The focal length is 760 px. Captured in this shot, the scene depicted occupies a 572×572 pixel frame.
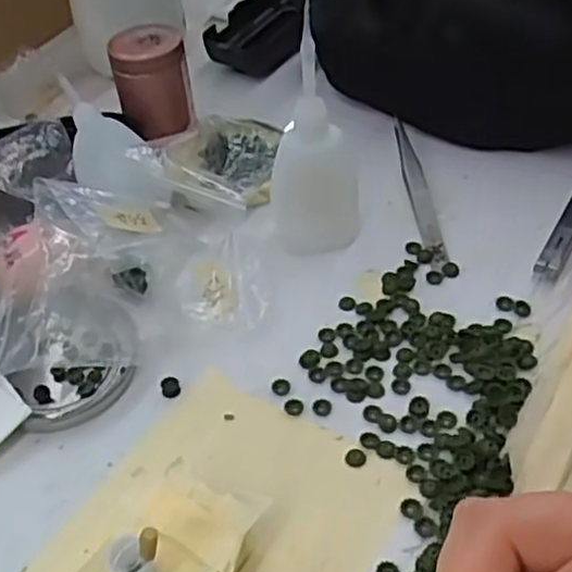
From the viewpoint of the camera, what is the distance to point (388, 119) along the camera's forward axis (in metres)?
0.487

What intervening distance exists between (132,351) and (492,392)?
0.162 m

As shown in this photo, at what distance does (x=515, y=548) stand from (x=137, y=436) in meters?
0.183

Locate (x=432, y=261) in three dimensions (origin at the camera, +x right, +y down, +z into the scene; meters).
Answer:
(0.073, -0.012, 0.390)

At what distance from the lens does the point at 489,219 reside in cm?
41.5

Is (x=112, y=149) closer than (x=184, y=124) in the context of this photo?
Yes

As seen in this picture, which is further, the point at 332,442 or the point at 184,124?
the point at 184,124

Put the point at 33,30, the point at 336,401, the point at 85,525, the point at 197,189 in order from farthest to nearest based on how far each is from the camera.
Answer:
1. the point at 33,30
2. the point at 197,189
3. the point at 336,401
4. the point at 85,525

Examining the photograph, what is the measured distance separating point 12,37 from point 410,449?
0.436 m

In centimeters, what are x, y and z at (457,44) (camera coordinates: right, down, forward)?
(9.6, -13.6, 44.1)

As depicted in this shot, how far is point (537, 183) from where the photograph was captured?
1.437 ft

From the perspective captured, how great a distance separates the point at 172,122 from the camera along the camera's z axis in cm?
46.7

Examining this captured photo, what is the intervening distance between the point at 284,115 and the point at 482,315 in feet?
0.754

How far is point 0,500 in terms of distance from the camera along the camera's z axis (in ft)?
1.007

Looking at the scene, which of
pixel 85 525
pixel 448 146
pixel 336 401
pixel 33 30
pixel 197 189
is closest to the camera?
pixel 85 525

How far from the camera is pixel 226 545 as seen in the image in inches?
9.96

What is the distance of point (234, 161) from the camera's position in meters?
0.437

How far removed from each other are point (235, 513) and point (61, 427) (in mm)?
110

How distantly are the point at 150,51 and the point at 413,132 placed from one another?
164 mm

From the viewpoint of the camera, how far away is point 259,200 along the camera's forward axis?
1.405 feet

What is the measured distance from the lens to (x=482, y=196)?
428 millimetres

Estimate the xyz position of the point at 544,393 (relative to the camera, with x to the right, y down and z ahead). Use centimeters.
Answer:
(10.8, 4.5, 32.7)

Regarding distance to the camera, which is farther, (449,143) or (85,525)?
(449,143)
